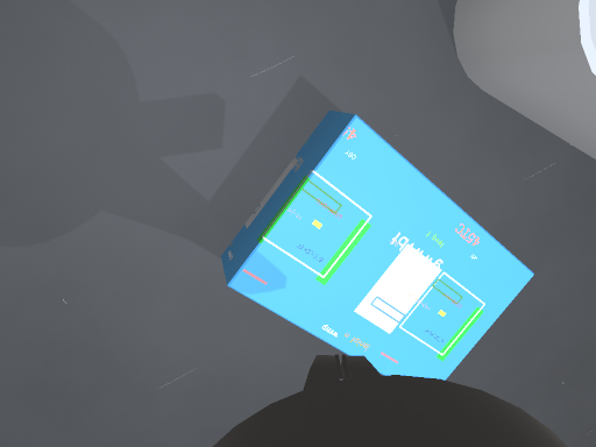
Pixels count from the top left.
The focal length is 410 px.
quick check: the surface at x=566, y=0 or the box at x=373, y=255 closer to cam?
the surface at x=566, y=0
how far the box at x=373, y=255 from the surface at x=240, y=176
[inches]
3.0 in
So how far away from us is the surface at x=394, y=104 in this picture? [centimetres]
21.2 cm
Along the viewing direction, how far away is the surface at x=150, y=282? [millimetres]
208 mm
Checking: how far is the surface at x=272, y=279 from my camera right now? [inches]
7.3 in
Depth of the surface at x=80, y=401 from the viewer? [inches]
8.6 in
